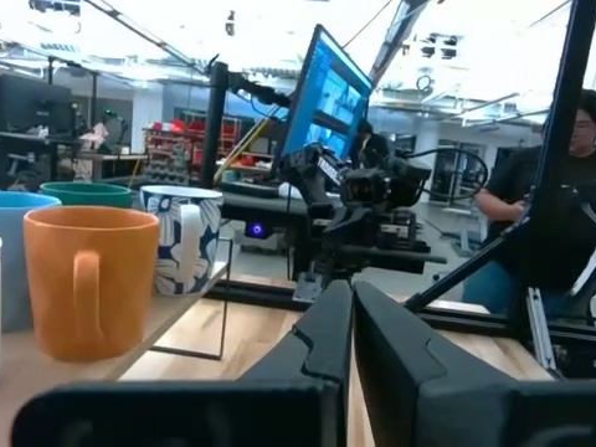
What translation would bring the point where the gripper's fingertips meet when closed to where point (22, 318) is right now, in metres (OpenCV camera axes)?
(-0.225, 0.053, 0.204)

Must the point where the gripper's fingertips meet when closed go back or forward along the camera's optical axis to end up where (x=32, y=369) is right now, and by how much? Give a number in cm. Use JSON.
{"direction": "forward", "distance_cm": 15.9}

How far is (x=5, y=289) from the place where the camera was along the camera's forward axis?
0.977 ft

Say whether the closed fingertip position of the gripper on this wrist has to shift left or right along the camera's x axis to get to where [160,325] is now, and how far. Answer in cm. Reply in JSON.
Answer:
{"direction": "left", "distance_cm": 12.9}

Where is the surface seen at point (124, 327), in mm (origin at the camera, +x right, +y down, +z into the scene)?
(-122, 73, 287)

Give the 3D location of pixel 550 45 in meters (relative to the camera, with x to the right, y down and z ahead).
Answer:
(2.477, -1.748, 3.815)

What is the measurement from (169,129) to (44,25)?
166.0cm

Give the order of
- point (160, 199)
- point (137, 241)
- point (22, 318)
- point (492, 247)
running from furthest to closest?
point (492, 247), point (160, 199), point (22, 318), point (137, 241)

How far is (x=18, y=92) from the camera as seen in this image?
369.1 centimetres

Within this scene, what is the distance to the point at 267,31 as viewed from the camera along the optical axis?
4147mm

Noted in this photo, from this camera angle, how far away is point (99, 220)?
1.048 feet

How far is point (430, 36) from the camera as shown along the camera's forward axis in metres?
3.98

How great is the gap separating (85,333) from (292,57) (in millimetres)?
4307

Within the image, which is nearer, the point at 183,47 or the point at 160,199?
the point at 160,199

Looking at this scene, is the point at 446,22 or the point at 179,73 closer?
the point at 446,22

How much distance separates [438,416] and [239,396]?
0.03m

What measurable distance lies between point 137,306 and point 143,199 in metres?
0.14

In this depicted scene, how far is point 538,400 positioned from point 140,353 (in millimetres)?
318

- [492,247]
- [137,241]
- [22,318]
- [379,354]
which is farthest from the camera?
[492,247]

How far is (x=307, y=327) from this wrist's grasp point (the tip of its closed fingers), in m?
0.04

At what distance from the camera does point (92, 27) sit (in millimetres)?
4249

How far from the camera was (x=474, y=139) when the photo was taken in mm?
4153

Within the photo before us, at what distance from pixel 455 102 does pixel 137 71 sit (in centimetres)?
338.7

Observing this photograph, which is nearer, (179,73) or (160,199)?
(160,199)

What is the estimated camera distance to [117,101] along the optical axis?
4.41 metres

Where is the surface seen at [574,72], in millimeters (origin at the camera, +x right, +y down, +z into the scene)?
(430, -235, 604)

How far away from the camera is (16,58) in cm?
429.4
